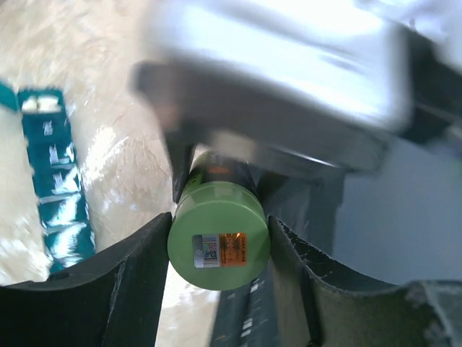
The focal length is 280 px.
| sideways alignment to the teal pill organizer @ 57,195 | 0.159 m to the left |
| gripper advance to level with the teal pill organizer @ 57,195 | 0.082 m |
